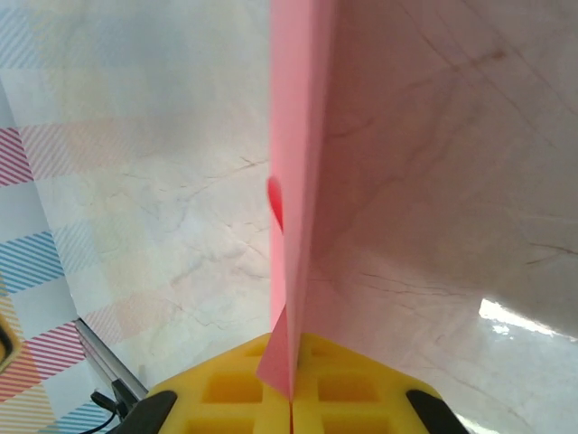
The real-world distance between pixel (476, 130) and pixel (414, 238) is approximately 3 centimetres.
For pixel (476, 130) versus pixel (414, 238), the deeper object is pixel (414, 238).
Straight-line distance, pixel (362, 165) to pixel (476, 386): 7 centimetres.
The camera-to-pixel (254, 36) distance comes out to 13 centimetres.
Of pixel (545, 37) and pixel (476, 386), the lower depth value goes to pixel (545, 37).
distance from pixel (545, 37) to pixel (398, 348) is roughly 10 centimetres
